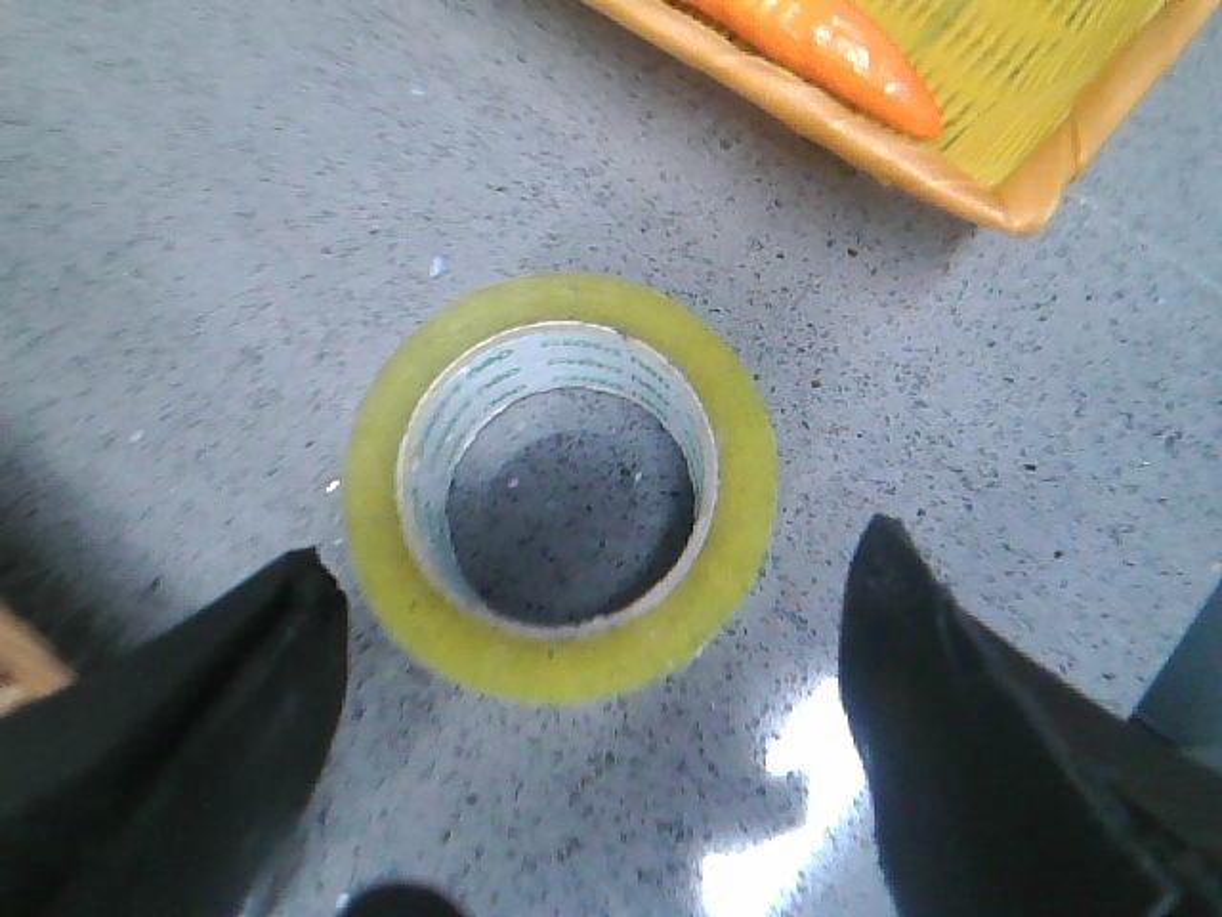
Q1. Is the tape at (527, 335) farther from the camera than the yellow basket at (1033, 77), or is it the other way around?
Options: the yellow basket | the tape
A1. the yellow basket

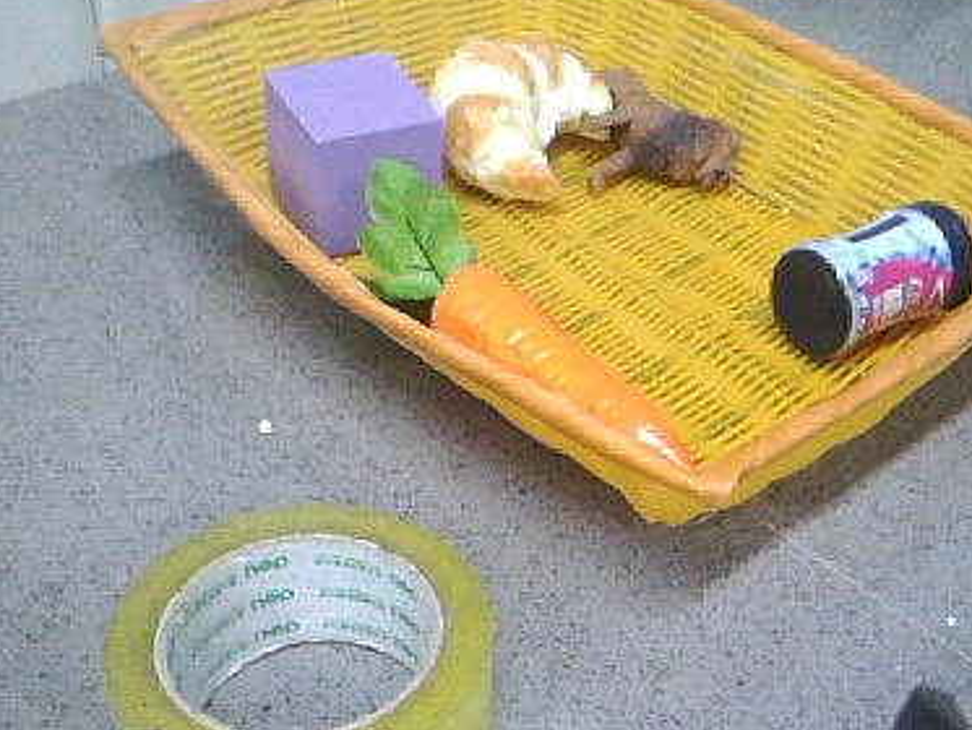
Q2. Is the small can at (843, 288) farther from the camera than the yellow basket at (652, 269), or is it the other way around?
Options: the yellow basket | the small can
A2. the yellow basket

